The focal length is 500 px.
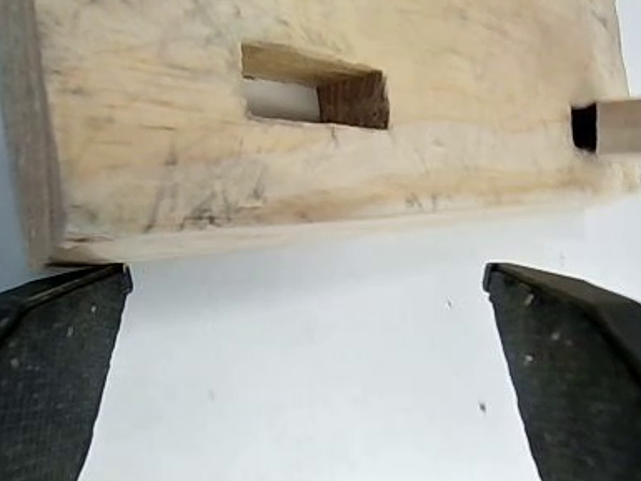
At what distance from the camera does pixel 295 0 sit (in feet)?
0.30

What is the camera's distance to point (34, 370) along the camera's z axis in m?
0.07

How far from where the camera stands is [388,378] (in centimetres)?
13.7

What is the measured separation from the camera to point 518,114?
0.14m

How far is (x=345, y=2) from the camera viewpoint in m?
0.10

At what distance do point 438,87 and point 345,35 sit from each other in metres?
0.03

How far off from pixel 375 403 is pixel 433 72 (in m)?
0.08

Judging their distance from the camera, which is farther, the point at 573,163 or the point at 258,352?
the point at 573,163

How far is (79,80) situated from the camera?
69 millimetres

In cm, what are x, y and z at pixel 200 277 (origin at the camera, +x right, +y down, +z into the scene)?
(-2.5, 0.8, 10.4)

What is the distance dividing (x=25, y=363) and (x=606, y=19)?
0.22 meters

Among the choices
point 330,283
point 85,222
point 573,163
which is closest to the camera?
point 85,222

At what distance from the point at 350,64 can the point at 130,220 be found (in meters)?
0.05

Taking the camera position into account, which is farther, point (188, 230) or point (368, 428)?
point (368, 428)

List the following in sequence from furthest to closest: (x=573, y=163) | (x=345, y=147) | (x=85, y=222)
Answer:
(x=573, y=163) → (x=345, y=147) → (x=85, y=222)

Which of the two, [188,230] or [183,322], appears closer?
[188,230]

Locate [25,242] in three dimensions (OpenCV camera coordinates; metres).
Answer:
(-0.048, 0.000, 0.082)

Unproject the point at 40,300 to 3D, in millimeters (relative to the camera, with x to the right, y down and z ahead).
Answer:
(-38, 8, 69)

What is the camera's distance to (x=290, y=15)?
0.294 ft

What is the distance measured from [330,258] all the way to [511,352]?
0.05m

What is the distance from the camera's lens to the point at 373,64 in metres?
0.10

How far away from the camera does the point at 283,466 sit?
0.11 meters

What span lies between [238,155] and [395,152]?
1.46 inches
